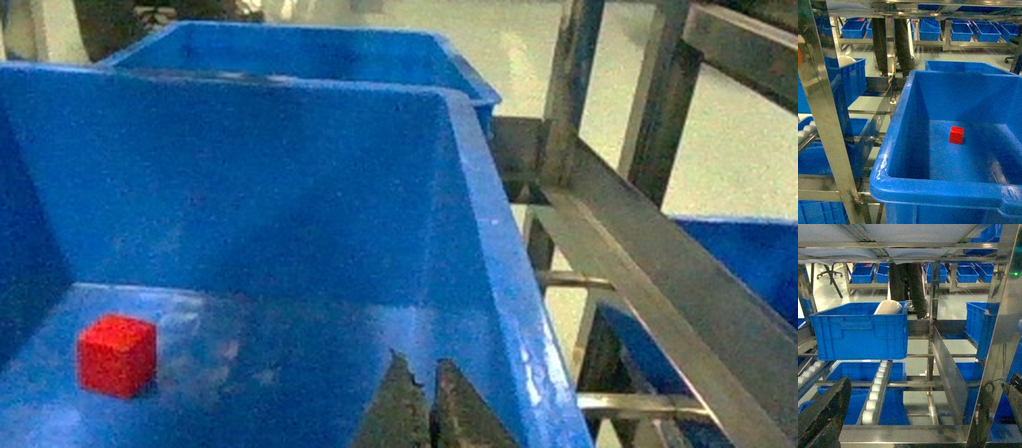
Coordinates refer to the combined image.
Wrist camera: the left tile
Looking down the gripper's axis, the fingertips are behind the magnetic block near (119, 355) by 30.7cm.
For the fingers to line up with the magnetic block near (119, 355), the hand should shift 14.9cm left.
